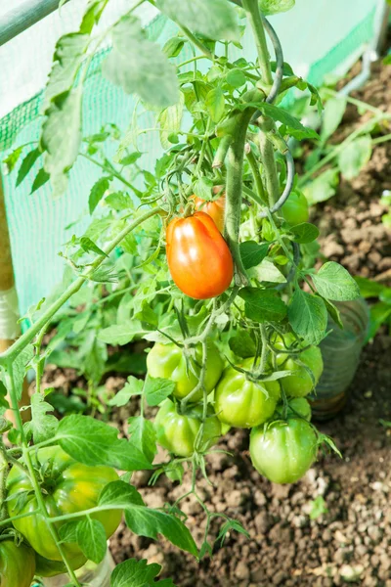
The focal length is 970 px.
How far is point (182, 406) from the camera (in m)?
0.993
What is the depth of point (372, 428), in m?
1.391
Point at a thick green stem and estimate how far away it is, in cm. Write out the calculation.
Position in the image: (237, 192)
Opposite edges: (238, 284), (240, 113)
Span in the image = √((240 − 238)² + (284 − 113)²) = 171 px
True span ≈ 14.1 cm
Depth = focal length × true span ÷ span in the image = 970 × 14.1 ÷ 171 = 80.0 cm
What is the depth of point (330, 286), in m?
0.871
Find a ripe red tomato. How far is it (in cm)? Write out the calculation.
Position in the image: (198, 256)
Opposite edges: (185, 218), (212, 296)
Span in the image = √((212 − 185)² + (296 − 218)²) = 83 px
True span ≈ 6.7 cm
Depth = focal length × true span ÷ span in the image = 970 × 6.7 ÷ 83 = 78.3 cm
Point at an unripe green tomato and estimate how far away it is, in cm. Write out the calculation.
Position in the image: (59, 500)
Opposite edges: (27, 540), (85, 465)
Span in the image = √((85 − 27)² + (540 − 465)²) = 95 px
True span ≈ 8.2 cm
Depth = focal length × true span ÷ span in the image = 970 × 8.2 ÷ 95 = 83.7 cm
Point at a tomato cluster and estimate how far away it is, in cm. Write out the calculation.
Position in the image: (242, 404)
Opposite edges: (149, 373), (309, 418)
Span in the image = √((309 − 149)² + (418 − 373)²) = 166 px
True span ≈ 17.3 cm
Depth = focal length × true span ÷ span in the image = 970 × 17.3 ÷ 166 = 101.1 cm
